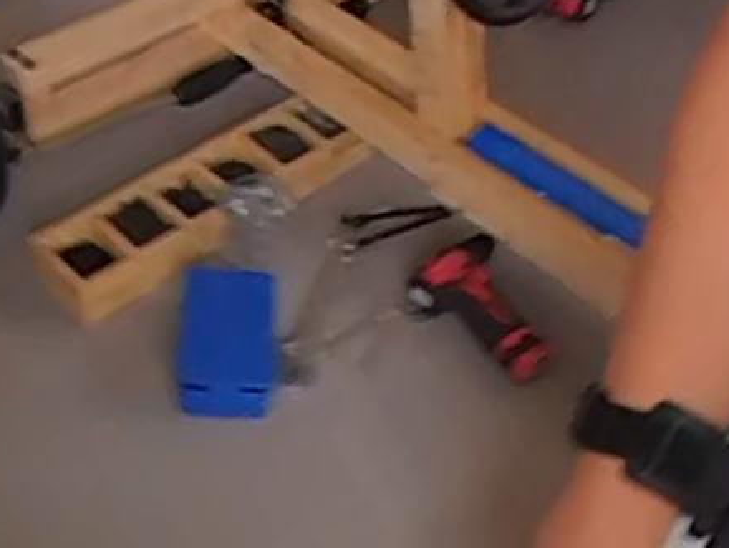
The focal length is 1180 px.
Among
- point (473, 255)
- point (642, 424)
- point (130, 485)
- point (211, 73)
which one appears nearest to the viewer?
point (642, 424)

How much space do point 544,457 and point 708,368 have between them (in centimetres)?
90.0

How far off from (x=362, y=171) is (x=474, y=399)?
41.0cm

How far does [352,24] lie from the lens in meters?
1.647

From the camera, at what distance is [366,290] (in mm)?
1532

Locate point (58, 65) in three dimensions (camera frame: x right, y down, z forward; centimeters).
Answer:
(-40.4, -27.6, 154.3)

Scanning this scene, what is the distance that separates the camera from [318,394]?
1426 mm

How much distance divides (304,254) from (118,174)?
28.2 centimetres

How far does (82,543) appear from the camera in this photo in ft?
4.280

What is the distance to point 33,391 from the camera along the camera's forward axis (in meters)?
1.396

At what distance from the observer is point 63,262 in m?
1.434

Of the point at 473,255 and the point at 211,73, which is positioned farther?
the point at 211,73

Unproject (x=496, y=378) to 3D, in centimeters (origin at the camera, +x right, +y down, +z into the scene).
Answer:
(15.7, 12.5, 142.0)

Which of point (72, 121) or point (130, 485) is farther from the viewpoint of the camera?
point (72, 121)

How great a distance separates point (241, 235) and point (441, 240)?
0.288m

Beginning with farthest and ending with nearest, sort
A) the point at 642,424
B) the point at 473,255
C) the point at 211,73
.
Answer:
the point at 211,73, the point at 473,255, the point at 642,424

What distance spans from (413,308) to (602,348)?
23.5 cm

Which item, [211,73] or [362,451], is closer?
[362,451]

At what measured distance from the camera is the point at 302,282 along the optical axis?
59.28 inches

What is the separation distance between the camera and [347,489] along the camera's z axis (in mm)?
1353

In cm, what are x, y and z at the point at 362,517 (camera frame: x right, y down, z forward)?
(-0.3, 27.4, 132.9)

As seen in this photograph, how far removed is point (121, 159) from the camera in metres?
1.592

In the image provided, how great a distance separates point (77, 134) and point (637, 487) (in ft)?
4.055
